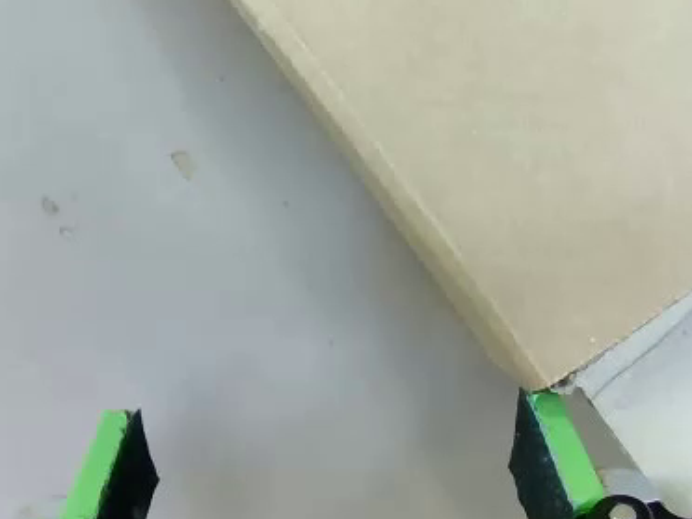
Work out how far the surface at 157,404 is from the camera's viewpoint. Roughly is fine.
25 centimeters
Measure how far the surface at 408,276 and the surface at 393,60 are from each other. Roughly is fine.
12 centimeters
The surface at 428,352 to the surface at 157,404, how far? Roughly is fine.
10 centimeters
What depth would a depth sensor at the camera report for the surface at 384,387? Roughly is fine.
24 centimeters
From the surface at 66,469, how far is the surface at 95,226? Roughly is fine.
10 centimeters
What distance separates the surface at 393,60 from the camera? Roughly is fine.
14 centimeters
